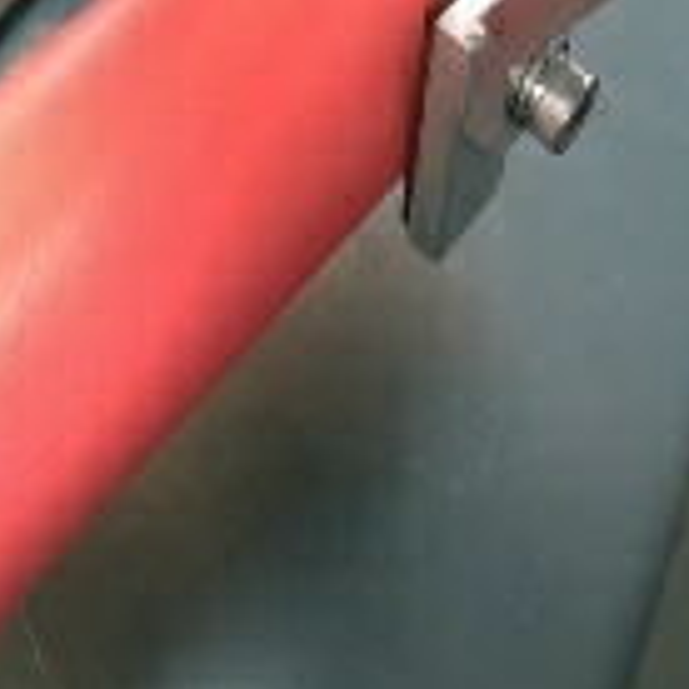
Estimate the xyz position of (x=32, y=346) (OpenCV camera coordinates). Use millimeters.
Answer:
(-42, 0, 103)

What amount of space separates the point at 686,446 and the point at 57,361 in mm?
145

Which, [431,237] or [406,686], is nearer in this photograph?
[431,237]

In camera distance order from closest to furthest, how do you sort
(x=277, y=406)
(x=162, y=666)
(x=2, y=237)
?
(x=2, y=237), (x=162, y=666), (x=277, y=406)

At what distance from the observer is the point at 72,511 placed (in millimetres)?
111

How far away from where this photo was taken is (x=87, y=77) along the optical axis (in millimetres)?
114

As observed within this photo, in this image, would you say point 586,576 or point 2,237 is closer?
point 2,237

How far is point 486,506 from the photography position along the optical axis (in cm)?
18.0

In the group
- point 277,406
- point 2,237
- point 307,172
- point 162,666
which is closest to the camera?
point 2,237

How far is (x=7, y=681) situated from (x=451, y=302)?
4.70 inches

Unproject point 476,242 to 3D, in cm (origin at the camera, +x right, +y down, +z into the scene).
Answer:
(3.4, -2.0, 20.6)

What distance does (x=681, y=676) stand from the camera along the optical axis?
0.15m

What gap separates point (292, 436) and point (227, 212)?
0.244 feet

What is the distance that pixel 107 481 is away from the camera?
114 mm

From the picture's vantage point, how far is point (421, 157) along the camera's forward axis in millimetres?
131

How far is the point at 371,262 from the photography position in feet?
0.66

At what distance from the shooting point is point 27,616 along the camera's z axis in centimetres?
16.6

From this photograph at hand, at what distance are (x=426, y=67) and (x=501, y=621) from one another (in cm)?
9.3

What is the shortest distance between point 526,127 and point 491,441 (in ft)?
0.25

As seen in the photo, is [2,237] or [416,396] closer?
[2,237]

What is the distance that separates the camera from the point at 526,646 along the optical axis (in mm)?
170

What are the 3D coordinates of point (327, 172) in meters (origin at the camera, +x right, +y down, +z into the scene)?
(-0.003, -0.021, 0.126)

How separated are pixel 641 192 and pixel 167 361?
150 millimetres
